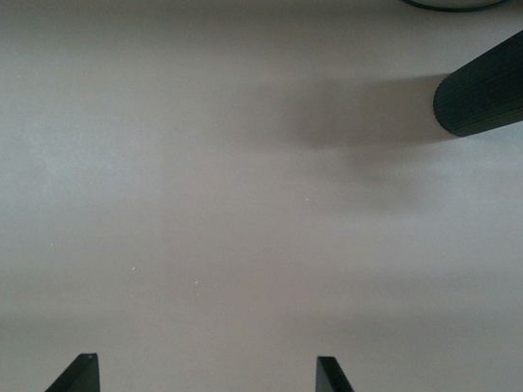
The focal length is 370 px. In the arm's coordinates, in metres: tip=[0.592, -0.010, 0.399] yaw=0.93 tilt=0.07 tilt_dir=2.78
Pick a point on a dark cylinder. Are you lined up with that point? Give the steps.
Dark cylinder: at (491, 93)
Where the gripper would land: (231, 256)
Gap right in the image ≈ 0.301 m
Gap up in the image ≈ 0.198 m
Image right, in the arm's axes = (cos(yaw), sin(yaw)) = (cos(0.93), sin(0.93)) = (0.598, 0.802)
Image up, in the arm's axes = (-sin(yaw), cos(yaw)) = (-0.802, 0.598)
Move = gap right × image right + gap up × image up = 0.301 × (0.598, 0.802) + 0.198 × (-0.802, 0.598) = (0.021, 0.360) m
Goal = tip + move = (0.592, -0.010) + (0.021, 0.360) = (0.613, 0.350) m
Distance to move = √(0.021² + 0.360²) = 0.361 m
Lined up (within 0.02 m)? 0.361 ≥ 0.02, so no
